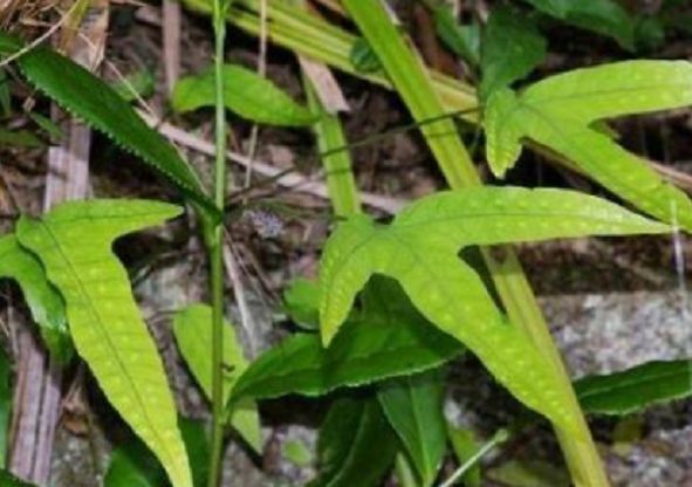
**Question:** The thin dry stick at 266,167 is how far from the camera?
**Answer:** ~86.1 cm

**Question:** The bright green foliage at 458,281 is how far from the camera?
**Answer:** ~67.1 cm

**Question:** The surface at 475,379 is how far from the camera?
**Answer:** ~83.5 cm

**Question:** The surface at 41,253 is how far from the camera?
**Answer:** ~70.3 cm

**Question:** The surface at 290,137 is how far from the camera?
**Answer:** ~88.3 cm

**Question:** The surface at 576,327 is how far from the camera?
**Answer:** ~84.6 cm

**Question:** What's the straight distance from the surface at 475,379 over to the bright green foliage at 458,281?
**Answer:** ~16.9 cm

